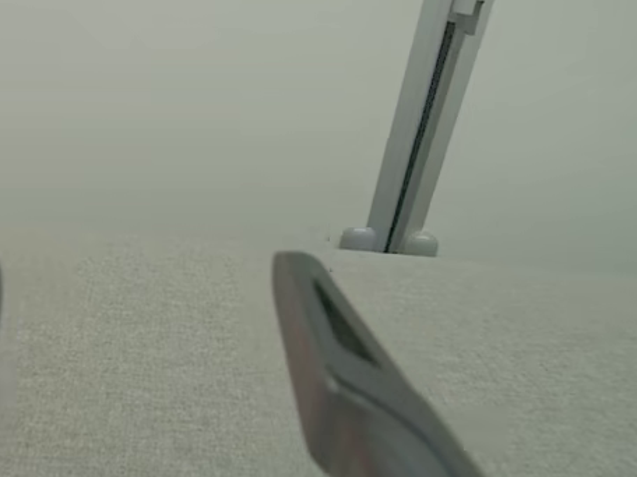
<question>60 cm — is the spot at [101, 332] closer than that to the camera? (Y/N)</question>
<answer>Y</answer>
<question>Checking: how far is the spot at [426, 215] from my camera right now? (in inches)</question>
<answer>It's about 34.0 in away.</answer>
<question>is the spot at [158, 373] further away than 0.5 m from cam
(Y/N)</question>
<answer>N</answer>
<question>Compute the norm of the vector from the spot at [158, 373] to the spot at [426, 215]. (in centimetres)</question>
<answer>~58.0 cm</answer>
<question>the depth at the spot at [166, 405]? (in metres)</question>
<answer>That's 0.306 m.</answer>
